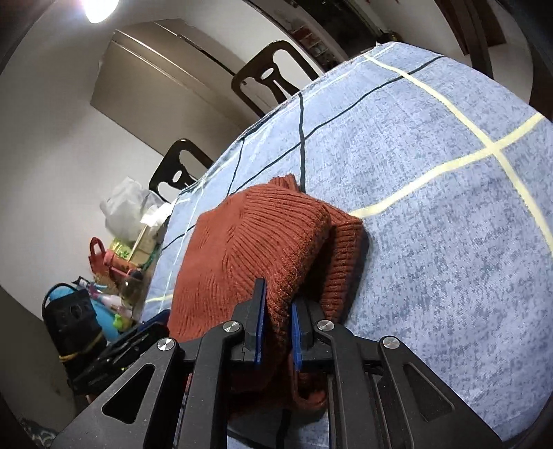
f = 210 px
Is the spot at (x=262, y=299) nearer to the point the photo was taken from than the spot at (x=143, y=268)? Yes.
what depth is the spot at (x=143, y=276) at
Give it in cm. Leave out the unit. 70.8
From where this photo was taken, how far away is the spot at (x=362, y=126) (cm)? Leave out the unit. 17.3
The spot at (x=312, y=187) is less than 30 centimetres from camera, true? Yes.
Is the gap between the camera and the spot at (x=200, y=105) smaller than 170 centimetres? Yes.
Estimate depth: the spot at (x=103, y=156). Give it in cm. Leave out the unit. 93.0
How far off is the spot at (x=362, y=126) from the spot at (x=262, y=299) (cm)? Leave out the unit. 17.7
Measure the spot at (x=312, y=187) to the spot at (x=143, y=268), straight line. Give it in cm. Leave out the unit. 83.2
